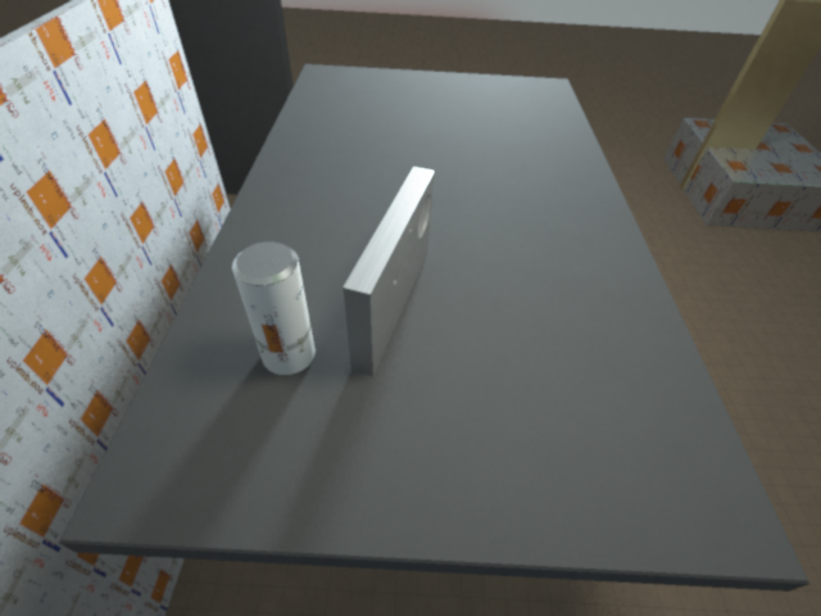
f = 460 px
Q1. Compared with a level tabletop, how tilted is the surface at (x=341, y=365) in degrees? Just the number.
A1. 0

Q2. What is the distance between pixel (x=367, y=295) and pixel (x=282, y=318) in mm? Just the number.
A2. 80

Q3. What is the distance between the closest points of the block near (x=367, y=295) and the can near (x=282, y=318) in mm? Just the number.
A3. 41

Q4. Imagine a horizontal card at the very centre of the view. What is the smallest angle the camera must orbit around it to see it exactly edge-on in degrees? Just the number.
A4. 47

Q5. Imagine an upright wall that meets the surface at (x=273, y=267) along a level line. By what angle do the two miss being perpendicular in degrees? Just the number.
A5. 1

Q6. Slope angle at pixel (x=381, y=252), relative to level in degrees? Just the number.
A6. 0

